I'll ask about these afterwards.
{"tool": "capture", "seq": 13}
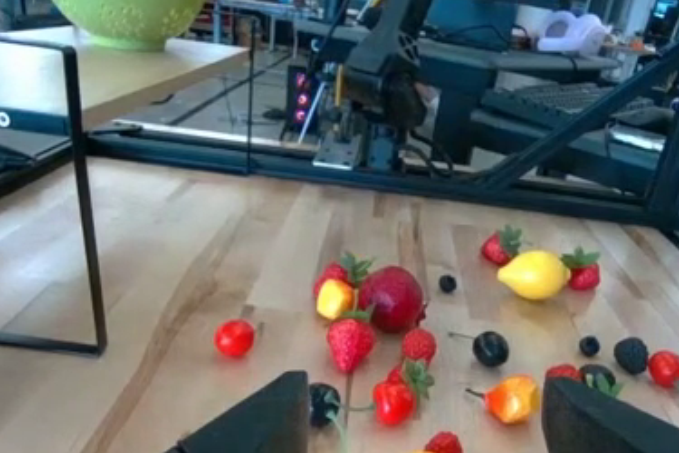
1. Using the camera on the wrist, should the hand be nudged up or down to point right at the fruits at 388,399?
down
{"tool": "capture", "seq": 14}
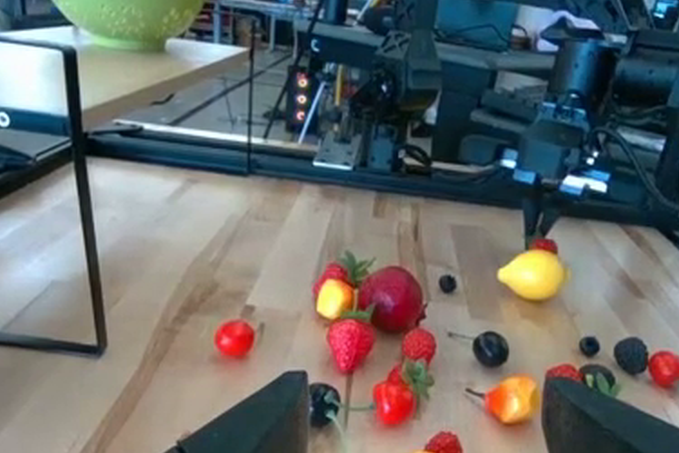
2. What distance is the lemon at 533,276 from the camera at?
about 51.8 cm
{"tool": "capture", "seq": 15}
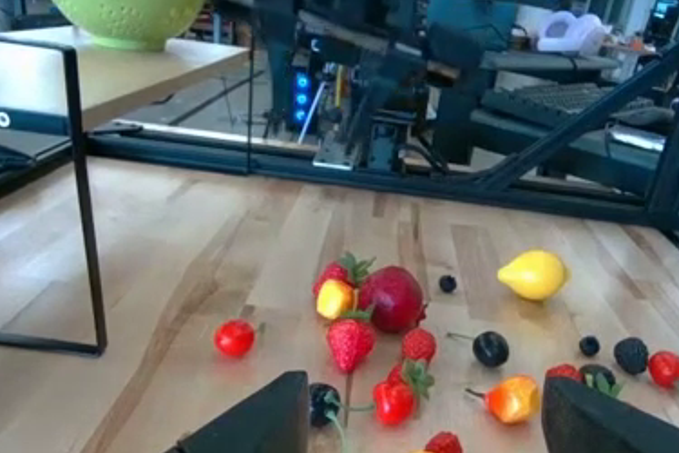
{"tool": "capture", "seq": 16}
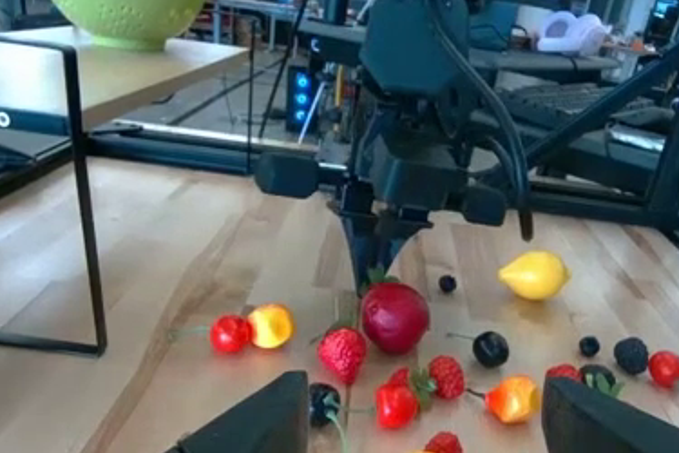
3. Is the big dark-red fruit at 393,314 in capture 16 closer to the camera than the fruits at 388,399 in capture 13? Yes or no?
no
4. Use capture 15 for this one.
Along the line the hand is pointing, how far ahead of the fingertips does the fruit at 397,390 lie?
about 22.0 cm
